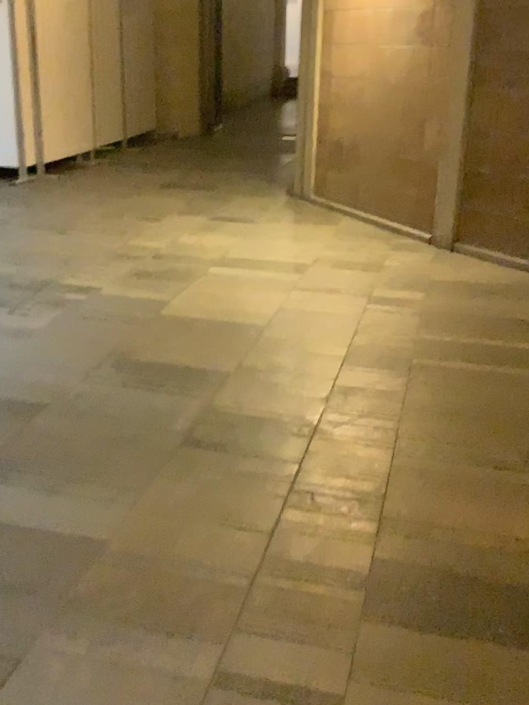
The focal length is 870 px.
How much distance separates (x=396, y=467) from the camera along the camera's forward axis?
9.94 feet

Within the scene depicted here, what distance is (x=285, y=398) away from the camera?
11.7 feet

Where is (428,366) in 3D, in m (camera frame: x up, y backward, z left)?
(-0.06, -3.94, -0.74)

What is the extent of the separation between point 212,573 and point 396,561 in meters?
0.53

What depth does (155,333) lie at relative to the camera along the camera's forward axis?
420 centimetres

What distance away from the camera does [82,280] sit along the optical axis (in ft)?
16.2

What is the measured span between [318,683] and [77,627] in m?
0.61

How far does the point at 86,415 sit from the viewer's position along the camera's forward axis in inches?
131

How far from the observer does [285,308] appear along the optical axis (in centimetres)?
462

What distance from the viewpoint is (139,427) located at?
3257 millimetres

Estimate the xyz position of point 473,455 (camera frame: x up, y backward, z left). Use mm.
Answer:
(-368, -3146, -746)

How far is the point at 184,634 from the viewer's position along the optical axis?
2.17 meters

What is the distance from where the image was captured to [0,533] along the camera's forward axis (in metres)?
2.55

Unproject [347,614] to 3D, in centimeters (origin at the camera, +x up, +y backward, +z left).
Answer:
(-67, -227, -21)
